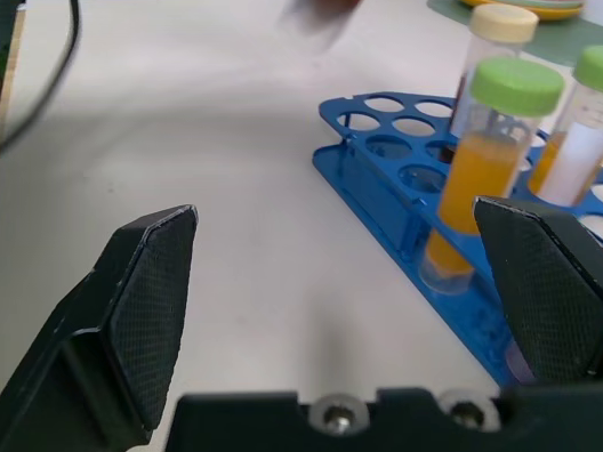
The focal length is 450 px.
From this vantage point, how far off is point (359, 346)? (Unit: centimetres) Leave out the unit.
21.1
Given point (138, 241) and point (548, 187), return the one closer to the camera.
point (138, 241)
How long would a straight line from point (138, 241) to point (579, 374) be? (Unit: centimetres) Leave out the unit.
7.1
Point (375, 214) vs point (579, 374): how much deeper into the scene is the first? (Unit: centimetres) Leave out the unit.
19.6
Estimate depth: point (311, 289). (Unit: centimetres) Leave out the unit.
23.5
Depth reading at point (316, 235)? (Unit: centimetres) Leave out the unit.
26.7
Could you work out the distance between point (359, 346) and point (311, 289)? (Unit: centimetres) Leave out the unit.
4.0
